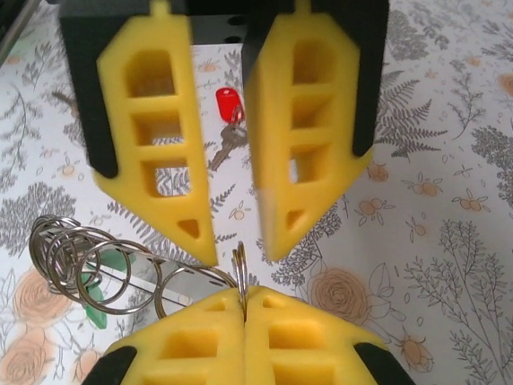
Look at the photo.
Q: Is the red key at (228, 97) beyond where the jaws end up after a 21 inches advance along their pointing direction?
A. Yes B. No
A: B.
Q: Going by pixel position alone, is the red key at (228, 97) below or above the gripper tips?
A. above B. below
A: A.
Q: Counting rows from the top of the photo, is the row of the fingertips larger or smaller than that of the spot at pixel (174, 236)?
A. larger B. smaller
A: A.
